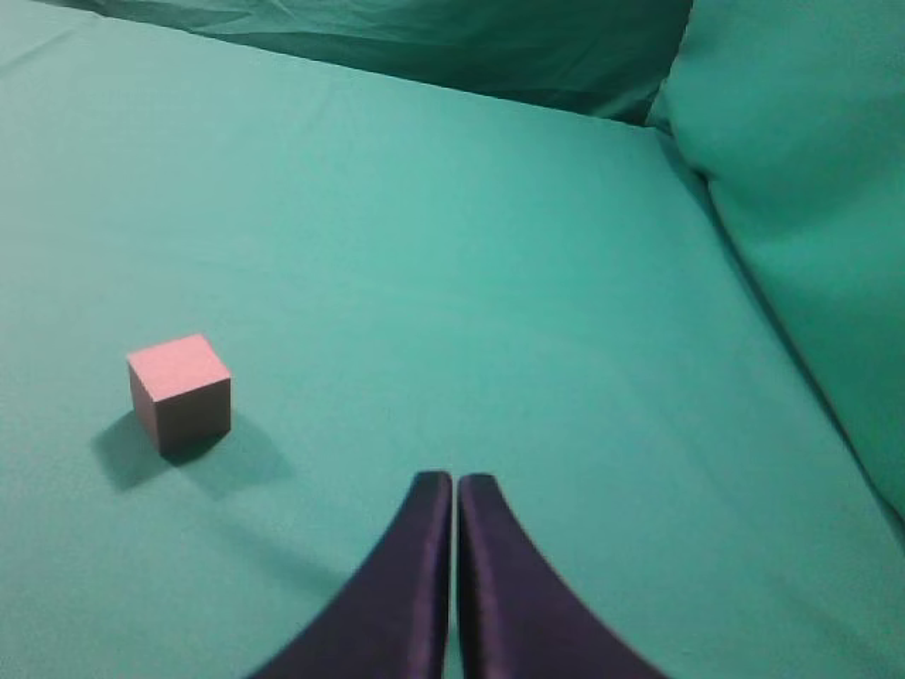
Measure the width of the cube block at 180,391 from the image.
0.042 metres wide.
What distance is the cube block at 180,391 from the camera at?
Approximately 0.261 metres.
